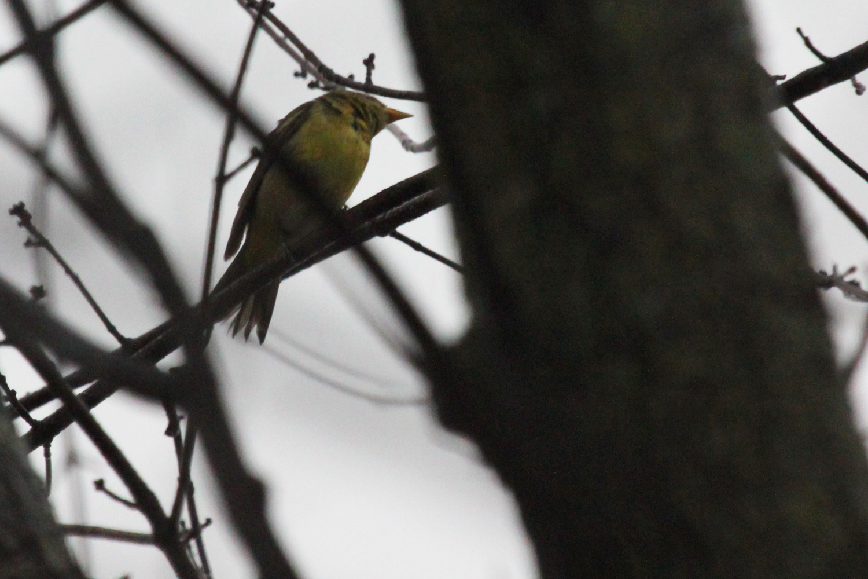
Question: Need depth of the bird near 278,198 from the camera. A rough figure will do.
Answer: 36 in

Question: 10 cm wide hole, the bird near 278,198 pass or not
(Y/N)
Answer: Y

